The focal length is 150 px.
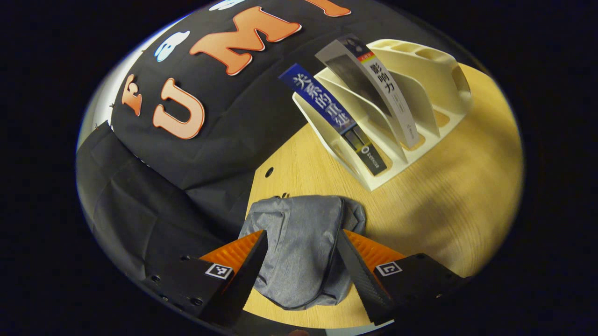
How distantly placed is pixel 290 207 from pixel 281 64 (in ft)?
2.011

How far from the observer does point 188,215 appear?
2.356ft

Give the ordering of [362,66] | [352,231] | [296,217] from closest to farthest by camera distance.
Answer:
[362,66], [352,231], [296,217]

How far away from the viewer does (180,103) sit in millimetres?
464

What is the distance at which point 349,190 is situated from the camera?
0.981 ft

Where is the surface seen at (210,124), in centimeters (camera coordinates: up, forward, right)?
(24.4, 59.3, -41.3)

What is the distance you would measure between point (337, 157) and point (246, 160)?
0.679 metres

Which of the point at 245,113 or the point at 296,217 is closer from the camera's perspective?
the point at 296,217

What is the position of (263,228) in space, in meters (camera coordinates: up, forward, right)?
(-0.176, 0.358, -0.091)

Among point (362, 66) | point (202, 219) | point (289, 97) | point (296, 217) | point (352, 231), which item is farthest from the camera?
point (202, 219)

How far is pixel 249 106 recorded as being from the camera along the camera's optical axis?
0.573m

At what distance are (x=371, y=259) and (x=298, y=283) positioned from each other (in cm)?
18.3

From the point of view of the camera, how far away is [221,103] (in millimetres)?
530

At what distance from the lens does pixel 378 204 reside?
23.3 centimetres

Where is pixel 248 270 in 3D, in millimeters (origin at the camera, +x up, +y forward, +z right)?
(-77, 74, -33)

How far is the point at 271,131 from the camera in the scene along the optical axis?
690 millimetres

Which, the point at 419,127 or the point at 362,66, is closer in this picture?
the point at 362,66

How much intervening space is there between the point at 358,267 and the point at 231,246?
10.0 centimetres

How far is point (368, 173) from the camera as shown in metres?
0.276

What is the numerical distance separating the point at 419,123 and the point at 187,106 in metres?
0.843

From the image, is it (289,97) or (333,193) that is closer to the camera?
(333,193)

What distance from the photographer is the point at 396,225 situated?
18.7 centimetres

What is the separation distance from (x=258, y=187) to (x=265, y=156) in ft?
0.692
